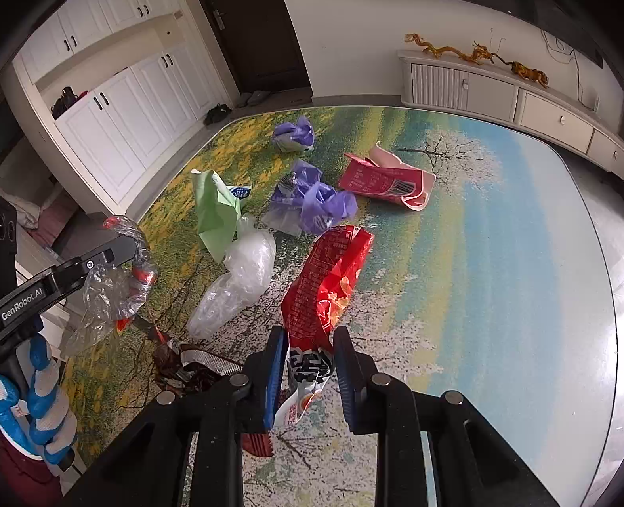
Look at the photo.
[request] the depth at the point at x=454, y=128? Round it. Write numbers in words.
[reply] Twenty-five centimetres.
[request] Tell me the distance between the camera and the point at x=144, y=127. Round it. Write numbers in words.
[reply] One hundred thirty-three centimetres.
[request] What's the distance from my viewpoint to the point at x=319, y=353? Round it. Write numbers in words.
[reply] Eleven centimetres.
[request] Order the point at x=186, y=252 and the point at x=136, y=299 by distance to the camera: which is closest?
[reply] The point at x=136, y=299.
[request] How much distance separates the camera from the point at x=500, y=283? Round it. Write numbers in words.
[reply] Thirteen centimetres.
[request] What is the distance between the camera and the point at x=429, y=278? Round it. Write numbers in words.
[reply] Fifteen centimetres.
[request] In the actual world, the point at x=429, y=278 is how far from the point at x=186, y=252? Round it. Write numbers in words.
[reply] Twenty-two centimetres.
[request] Give the 3D distance separating the point at x=136, y=299 and the point at x=454, y=128. Round it. Write numbers in words.
[reply] Thirty-eight centimetres.
